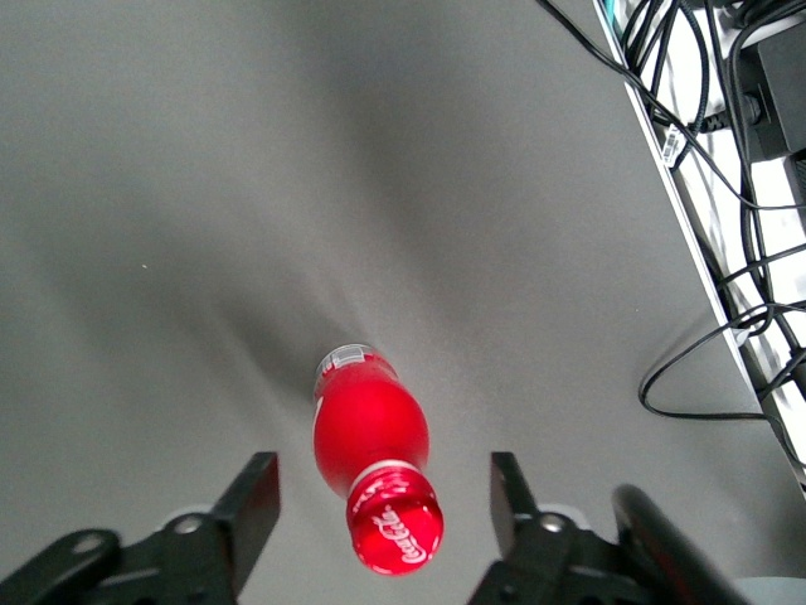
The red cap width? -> 2.5 cm
